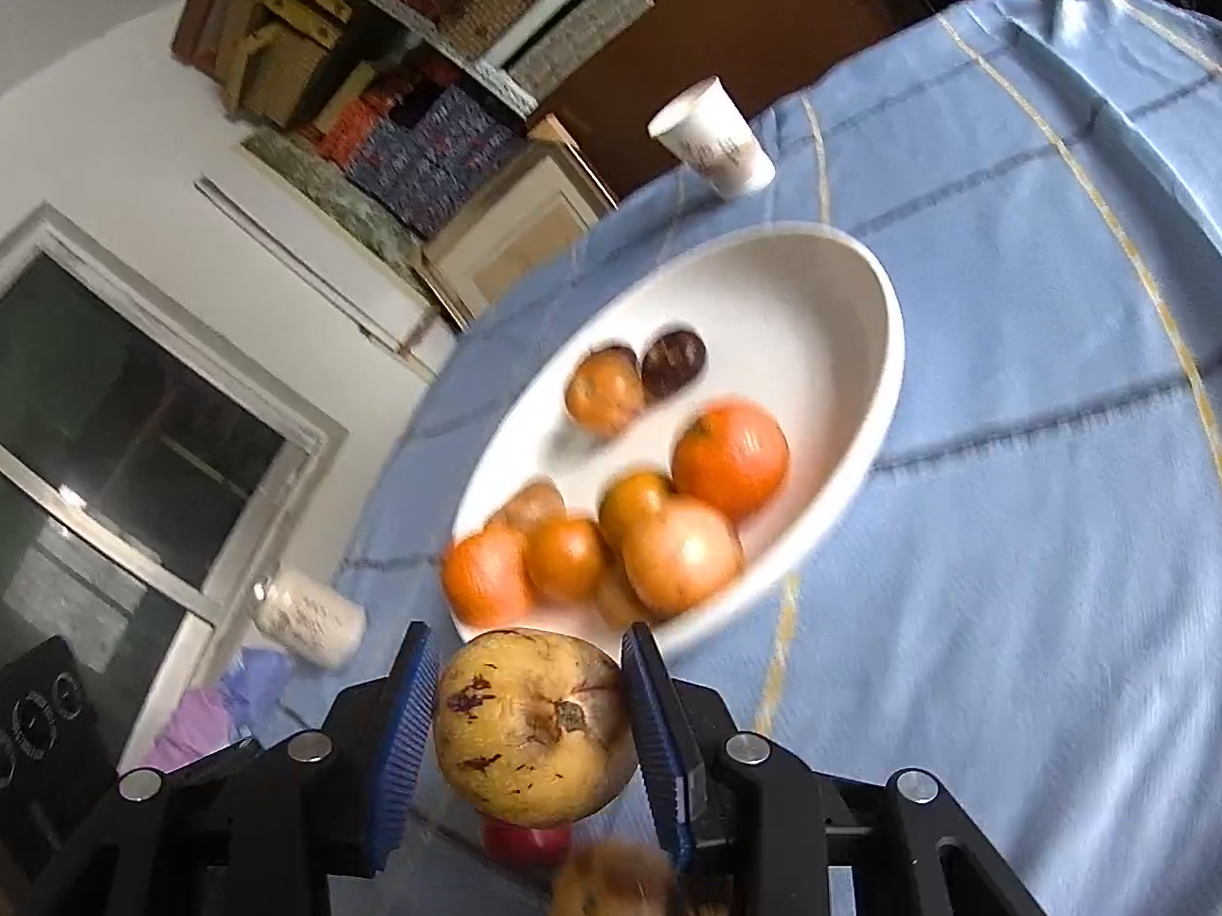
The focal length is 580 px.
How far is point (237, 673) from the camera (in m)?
0.823
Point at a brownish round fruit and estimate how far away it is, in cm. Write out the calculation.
Position in the image: (682, 552)
Edge pixels: (634, 589), (728, 520)
Size in the image = sqrt((728 - 634)^2 + (589 - 520)^2) = 117 px
Physical size: about 3.9 cm
Distance from the camera = focal length * physical size / size in the image = 580 * 3.9 / 117 = 19.3 cm
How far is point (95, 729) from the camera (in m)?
0.176
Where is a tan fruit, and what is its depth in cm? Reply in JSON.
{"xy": [530, 714], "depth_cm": 10.5}
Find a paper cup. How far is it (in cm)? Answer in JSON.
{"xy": [704, 129], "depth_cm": 36.1}
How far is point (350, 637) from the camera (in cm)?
45.6
